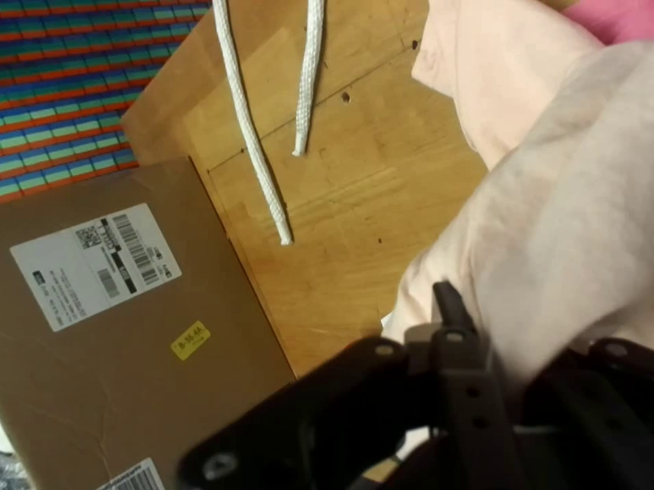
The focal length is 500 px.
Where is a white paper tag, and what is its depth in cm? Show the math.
Pixel: (101, 260)
Opposite edges: (79, 224), (115, 305)
Apparent size = sqrt((115 - 79)^2 + (305 - 224)^2) = 89 px
Actual size ≈ 10.2 cm
Depth = focal length * actual size / apparent size = 500 * 10.2 / 89 = 57.3 cm
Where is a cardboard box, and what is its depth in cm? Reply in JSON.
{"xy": [114, 383], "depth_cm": 56.7}
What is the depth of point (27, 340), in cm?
52.4
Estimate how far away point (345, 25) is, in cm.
41.1
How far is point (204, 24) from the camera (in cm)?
54.6
